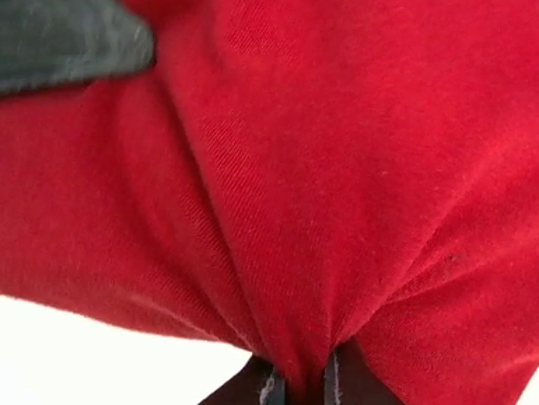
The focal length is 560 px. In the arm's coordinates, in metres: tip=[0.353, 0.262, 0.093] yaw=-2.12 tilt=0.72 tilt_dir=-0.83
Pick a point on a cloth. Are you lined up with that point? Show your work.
Cloth: at (403, 136)
Spot straight below the gripper: (280, 280)
Error right in the picture ≈ 0.024 m
Error up in the picture ≈ 0.051 m
Picture right, in the arm's axes = (cos(yaw), sin(yaw)) = (cos(-2.12), sin(-2.12)) = (-0.522, -0.853)
Picture up, in the arm's axes = (-sin(yaw), cos(yaw)) = (0.853, -0.522)
Move = error right * picture right + error up * picture up = 0.024 * (-0.522, -0.853) + 0.051 * (0.853, -0.522) = (0.031, -0.047) m
Goal = tip + move = (0.353, 0.262) + (0.031, -0.047) = (0.384, 0.215) m
Length of the move = sqrt(0.031^2 + (-0.047)^2) = 0.056 m
Lined up (within 0.02 m)? 0.056 >= 0.02, so no
